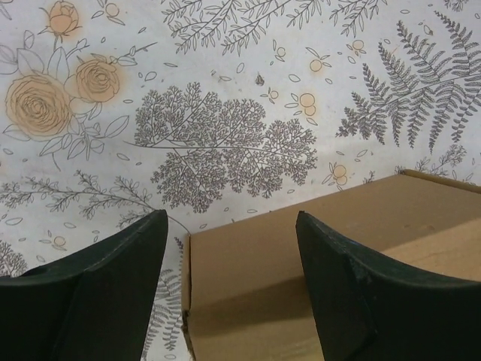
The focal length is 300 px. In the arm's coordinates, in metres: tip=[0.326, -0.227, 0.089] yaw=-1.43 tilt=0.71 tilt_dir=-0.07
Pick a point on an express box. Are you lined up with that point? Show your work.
Express box: pixel (301, 277)
Spot straight below the gripper: (216, 191)
Gap right in the image ≈ 0.029 m
Gap up in the image ≈ -0.024 m
Image right, in the arm's axes = (cos(yaw), sin(yaw)) = (cos(-1.43), sin(-1.43)) = (0.140, -0.990)
Image up, in the arm's axes = (-sin(yaw), cos(yaw)) = (0.990, 0.140)
Move = gap right · image right + gap up · image up = 0.029 · (0.140, -0.990) + (-0.024) · (0.990, 0.140) = (-0.020, -0.032) m
New position = tip + move = (0.326, -0.227) + (-0.020, -0.032) = (0.306, -0.259) m
Length of the move = √((-0.020)² + (-0.032)²) = 0.038 m
Lined up (within 0.02 m)? 0.038 ≥ 0.02, so no
